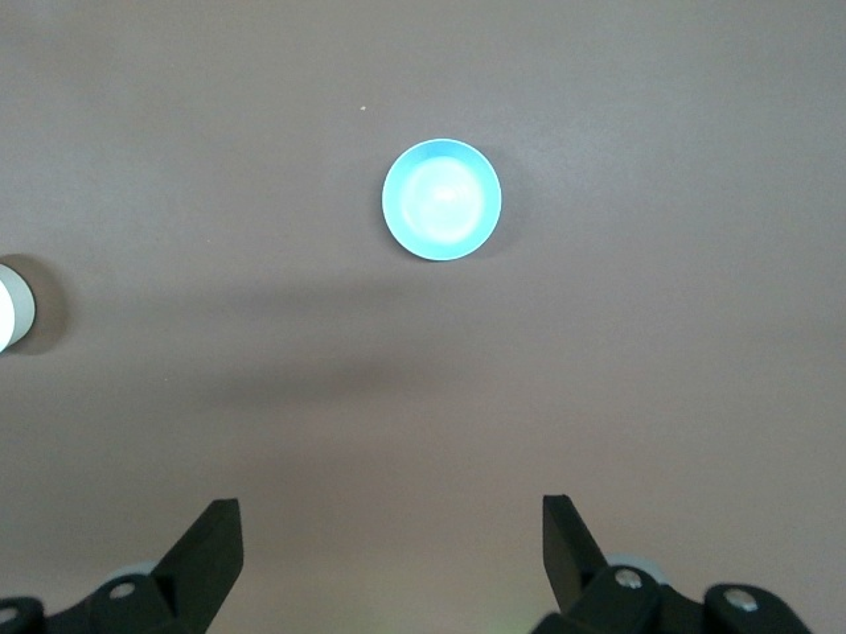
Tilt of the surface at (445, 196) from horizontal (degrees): 1
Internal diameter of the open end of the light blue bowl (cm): 11.3
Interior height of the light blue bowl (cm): 1.7
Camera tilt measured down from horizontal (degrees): 79
